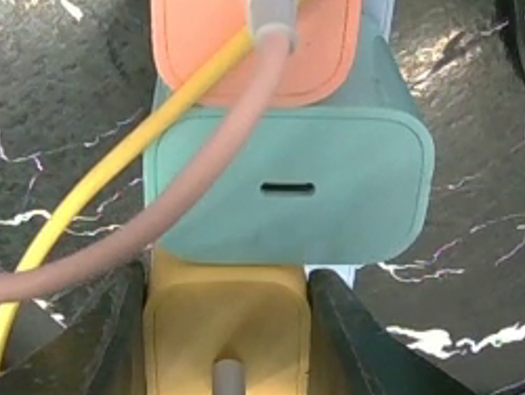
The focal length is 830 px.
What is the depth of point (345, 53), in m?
0.112
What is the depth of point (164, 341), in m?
0.105
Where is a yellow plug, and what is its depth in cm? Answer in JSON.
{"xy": [211, 314], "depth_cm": 13.1}
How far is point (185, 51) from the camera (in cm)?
11.6
